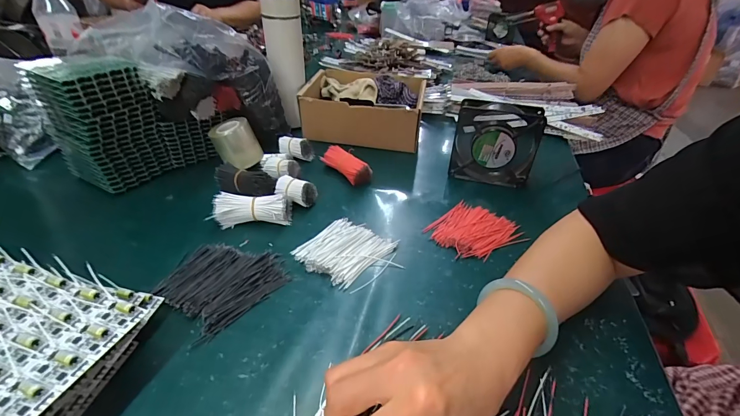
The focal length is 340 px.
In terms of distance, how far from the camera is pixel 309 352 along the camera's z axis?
1.009ft

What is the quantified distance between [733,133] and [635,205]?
83mm

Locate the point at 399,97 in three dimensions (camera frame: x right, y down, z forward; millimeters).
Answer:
(58, -214, 668)

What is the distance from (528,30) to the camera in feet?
4.947

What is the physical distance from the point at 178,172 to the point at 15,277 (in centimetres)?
27.7

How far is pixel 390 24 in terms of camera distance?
53.76 inches

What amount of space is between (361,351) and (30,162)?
56.6 cm

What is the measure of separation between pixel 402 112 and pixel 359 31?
3.862ft

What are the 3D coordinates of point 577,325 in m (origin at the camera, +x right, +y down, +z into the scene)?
(0.204, 0.115, 0.338)

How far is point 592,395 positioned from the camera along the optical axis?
0.284 metres

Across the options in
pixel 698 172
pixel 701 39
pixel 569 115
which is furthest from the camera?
pixel 701 39

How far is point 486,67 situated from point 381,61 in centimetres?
43.4

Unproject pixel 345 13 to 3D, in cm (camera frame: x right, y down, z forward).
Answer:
(-11.5, -93.2, 164.3)

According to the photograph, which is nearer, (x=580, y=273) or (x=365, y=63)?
(x=580, y=273)

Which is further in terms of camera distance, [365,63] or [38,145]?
[365,63]

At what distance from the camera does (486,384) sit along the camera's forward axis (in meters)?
0.234

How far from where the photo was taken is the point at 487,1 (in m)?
2.392

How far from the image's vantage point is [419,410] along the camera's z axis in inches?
7.75

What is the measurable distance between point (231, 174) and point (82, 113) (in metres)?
0.175

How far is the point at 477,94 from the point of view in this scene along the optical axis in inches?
31.17

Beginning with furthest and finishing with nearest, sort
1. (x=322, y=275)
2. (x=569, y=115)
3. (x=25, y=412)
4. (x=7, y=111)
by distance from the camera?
(x=569, y=115), (x=7, y=111), (x=322, y=275), (x=25, y=412)

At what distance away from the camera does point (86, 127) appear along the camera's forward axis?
0.413 m
